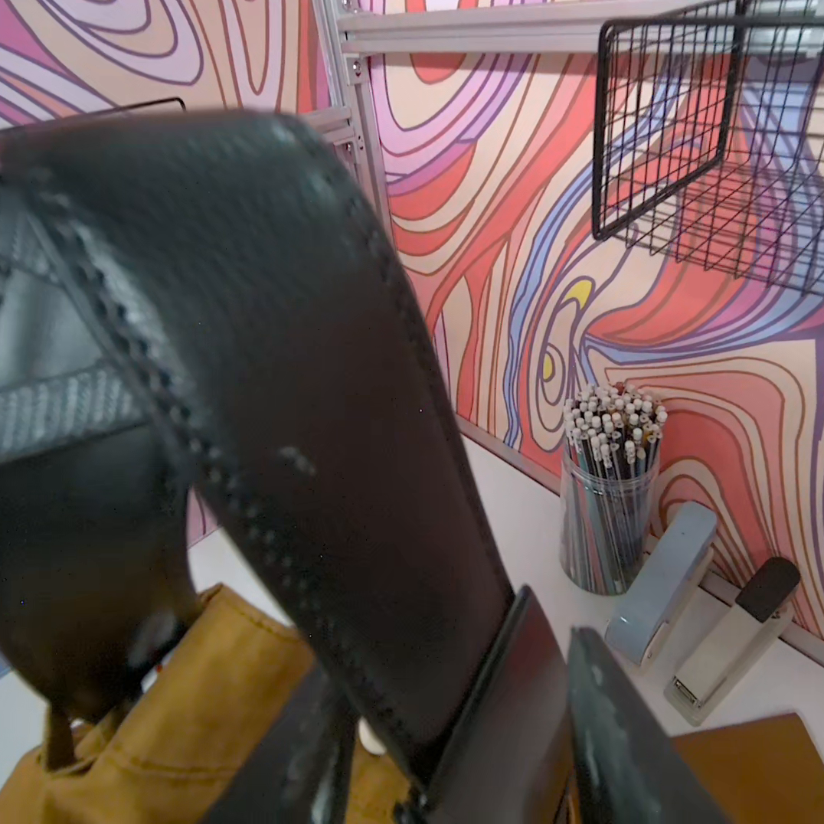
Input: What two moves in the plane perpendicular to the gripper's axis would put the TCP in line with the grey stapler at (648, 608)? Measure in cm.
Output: 15.5 to the right, 29.0 down
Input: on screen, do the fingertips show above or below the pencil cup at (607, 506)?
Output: Below.
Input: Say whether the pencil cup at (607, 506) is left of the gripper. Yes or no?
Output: No.
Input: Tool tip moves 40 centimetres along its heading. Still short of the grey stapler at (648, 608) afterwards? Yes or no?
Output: No.
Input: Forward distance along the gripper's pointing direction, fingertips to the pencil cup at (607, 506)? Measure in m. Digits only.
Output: 0.292
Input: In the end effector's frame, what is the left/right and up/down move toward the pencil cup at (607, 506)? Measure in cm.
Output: 12.1 to the right, 22.0 down
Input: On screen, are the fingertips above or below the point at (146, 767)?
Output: Above.
